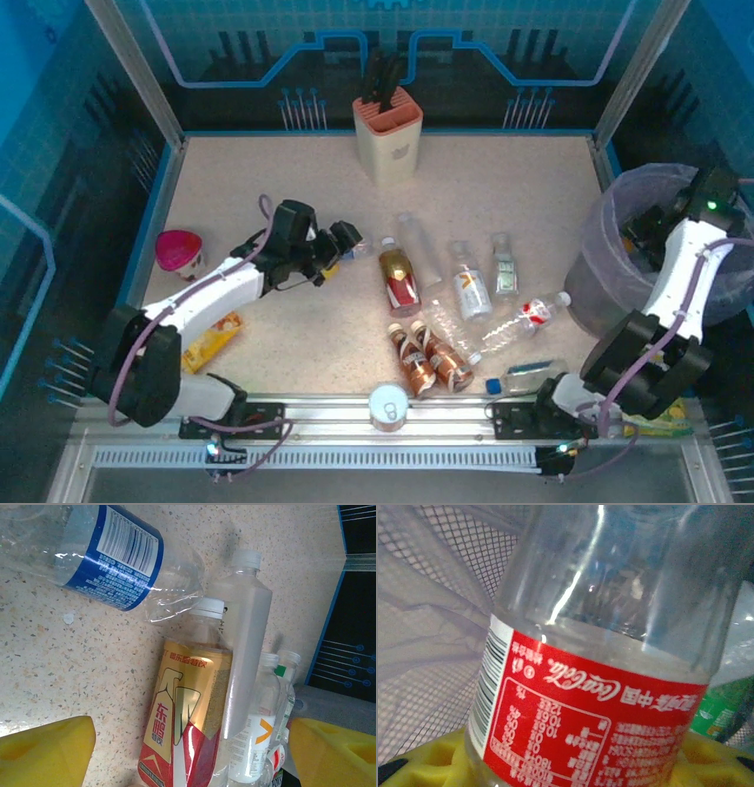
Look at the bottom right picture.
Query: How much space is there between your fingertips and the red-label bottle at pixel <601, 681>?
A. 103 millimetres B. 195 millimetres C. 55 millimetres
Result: C. 55 millimetres
